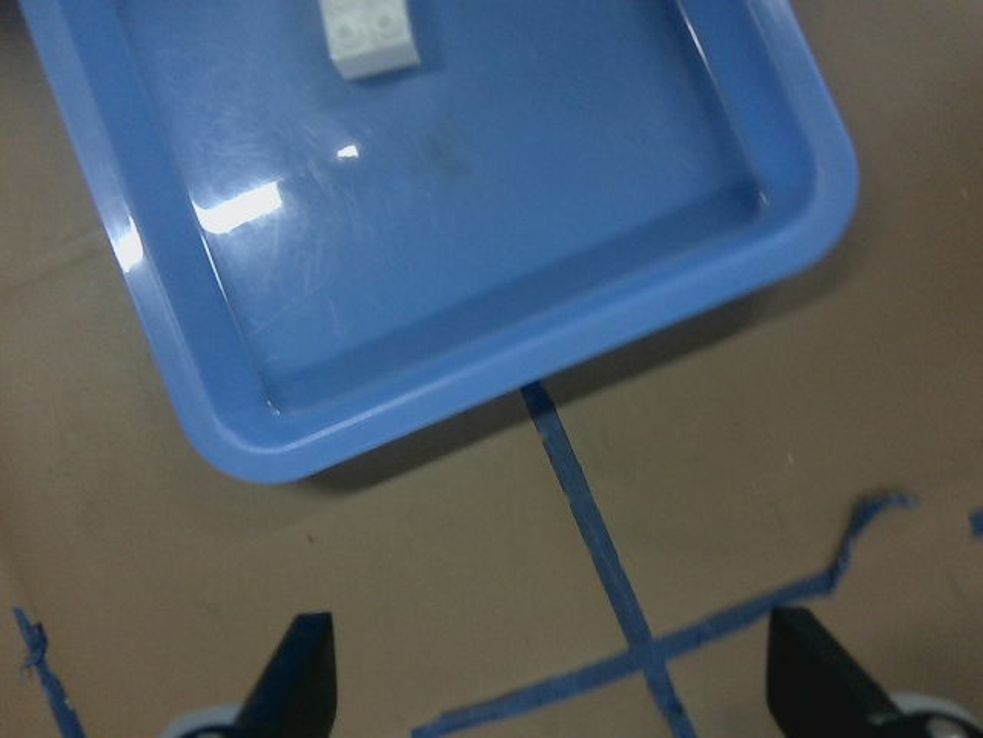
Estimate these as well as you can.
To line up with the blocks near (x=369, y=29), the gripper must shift left.
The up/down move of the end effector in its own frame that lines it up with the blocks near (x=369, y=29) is 0.179 meters up.
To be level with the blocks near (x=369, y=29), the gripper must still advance 0.133 meters.
